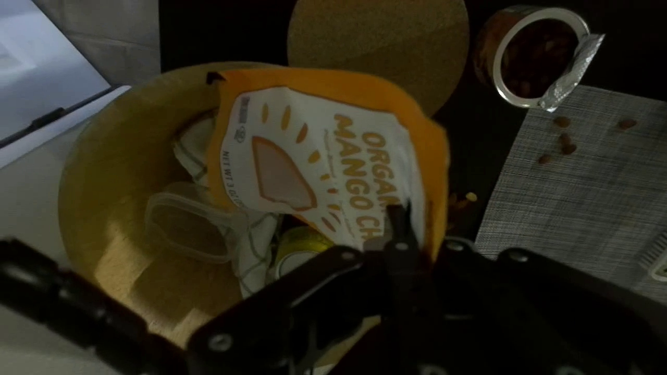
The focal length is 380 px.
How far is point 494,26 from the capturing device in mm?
357

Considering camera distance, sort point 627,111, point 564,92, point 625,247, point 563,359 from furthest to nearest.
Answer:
point 625,247, point 627,111, point 564,92, point 563,359

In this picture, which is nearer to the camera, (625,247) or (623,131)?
(623,131)

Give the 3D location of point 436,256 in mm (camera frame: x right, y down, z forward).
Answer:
(33, 22, 126)

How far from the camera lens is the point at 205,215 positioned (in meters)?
0.327

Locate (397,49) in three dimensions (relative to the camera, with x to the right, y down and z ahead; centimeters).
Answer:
(6.2, -14.2, 38.9)

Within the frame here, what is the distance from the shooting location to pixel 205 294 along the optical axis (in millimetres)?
406

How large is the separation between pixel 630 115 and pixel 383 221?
1.377 feet

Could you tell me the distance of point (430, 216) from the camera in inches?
5.58

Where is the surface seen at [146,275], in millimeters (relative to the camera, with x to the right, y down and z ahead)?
(-183, 83, 369)

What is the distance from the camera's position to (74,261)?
315 millimetres

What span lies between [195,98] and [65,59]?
1119 millimetres

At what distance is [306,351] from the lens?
102mm

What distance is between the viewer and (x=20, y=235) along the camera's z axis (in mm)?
538

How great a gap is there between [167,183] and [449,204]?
32.6cm

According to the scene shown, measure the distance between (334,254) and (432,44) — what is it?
330 millimetres

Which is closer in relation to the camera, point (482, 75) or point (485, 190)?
point (482, 75)

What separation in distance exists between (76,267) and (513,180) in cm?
46.4

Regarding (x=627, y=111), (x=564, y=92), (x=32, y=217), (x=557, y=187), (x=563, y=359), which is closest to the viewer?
(x=563, y=359)

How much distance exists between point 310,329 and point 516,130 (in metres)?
0.409

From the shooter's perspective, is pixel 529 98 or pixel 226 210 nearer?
pixel 226 210

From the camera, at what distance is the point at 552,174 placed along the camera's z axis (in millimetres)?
467

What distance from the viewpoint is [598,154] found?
1.495 feet
